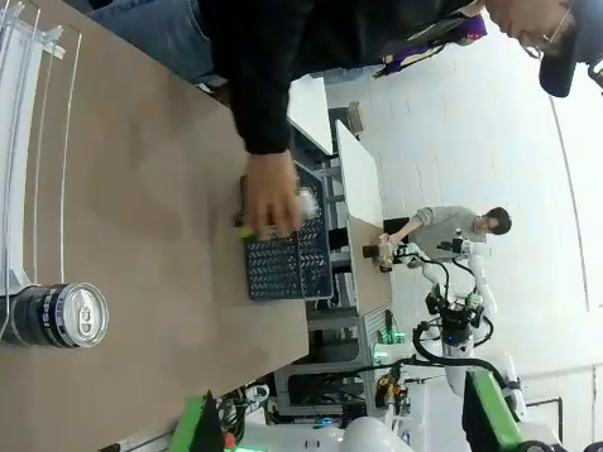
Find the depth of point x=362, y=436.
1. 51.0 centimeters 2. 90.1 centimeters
2. 90.1 centimeters
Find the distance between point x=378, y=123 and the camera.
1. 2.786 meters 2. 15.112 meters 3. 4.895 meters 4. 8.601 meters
3. 4.895 meters
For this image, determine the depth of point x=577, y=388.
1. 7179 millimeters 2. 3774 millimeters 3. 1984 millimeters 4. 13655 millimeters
2. 3774 millimeters
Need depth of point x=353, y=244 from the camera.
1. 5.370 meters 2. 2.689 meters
2. 2.689 meters
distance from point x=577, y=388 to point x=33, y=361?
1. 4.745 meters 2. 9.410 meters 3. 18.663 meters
1. 4.745 meters
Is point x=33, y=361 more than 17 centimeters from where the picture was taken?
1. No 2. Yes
2. Yes
